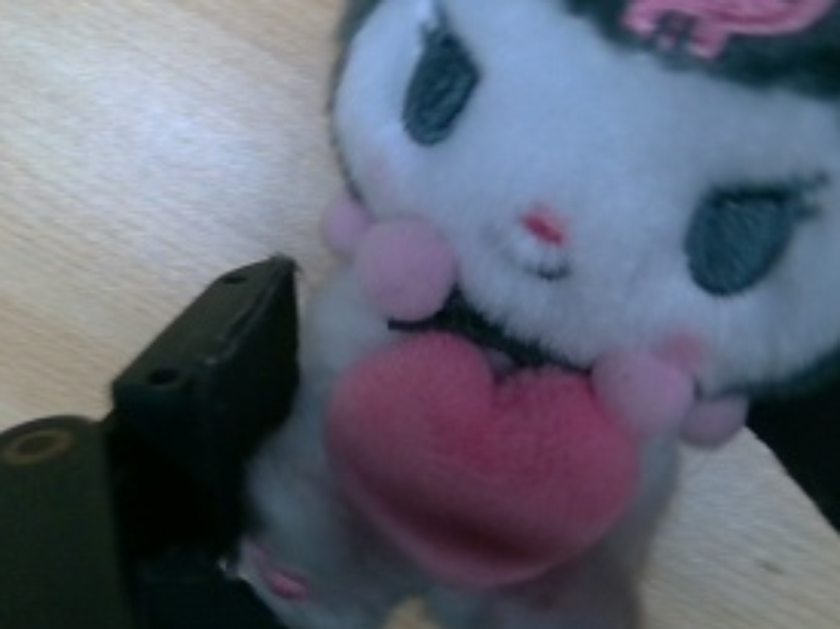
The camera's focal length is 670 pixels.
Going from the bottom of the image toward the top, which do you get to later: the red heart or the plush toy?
the plush toy
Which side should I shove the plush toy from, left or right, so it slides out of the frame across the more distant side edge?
right
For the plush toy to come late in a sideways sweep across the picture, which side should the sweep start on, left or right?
left
